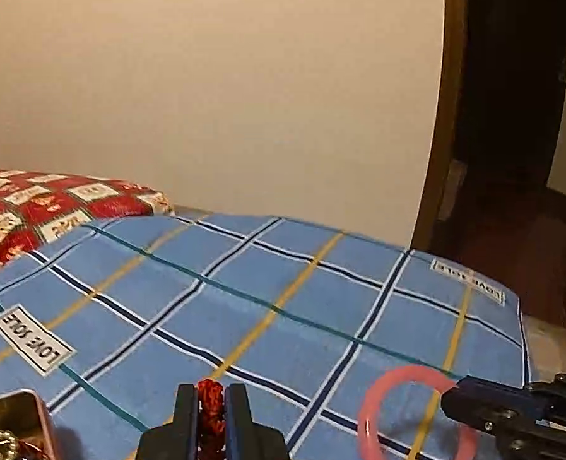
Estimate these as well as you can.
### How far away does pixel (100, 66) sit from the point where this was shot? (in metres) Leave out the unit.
1.419

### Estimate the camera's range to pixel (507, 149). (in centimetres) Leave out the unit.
174.1

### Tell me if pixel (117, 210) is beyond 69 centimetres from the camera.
no

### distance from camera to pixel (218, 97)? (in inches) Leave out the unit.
52.8

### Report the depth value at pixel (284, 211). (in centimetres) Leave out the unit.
146.8

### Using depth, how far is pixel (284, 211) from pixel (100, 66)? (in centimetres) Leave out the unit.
98.8

